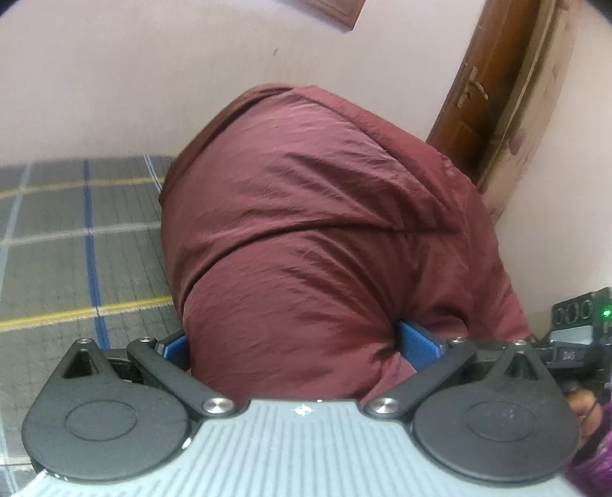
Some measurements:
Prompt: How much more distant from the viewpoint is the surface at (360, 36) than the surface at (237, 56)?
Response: 0.088 m

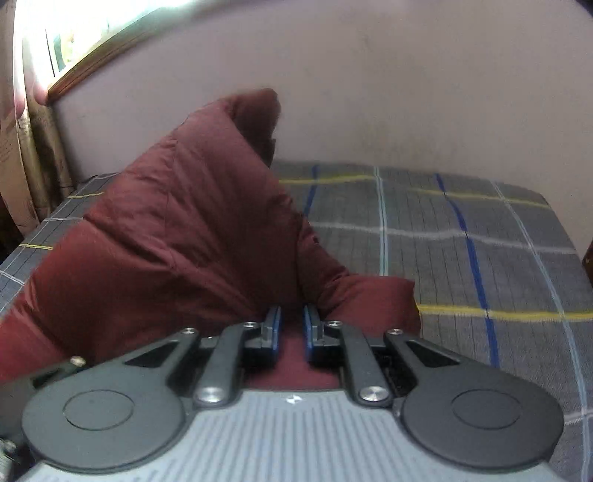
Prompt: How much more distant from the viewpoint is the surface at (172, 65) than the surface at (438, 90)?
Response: 0.067 m

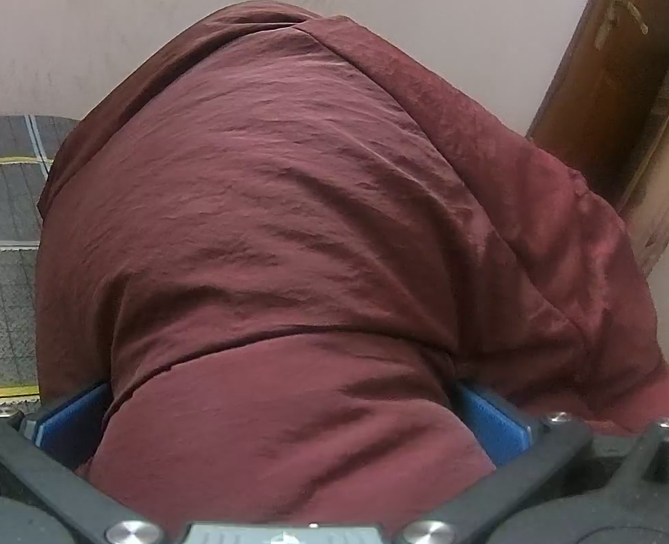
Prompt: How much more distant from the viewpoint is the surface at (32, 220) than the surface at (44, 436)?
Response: 0.189 m

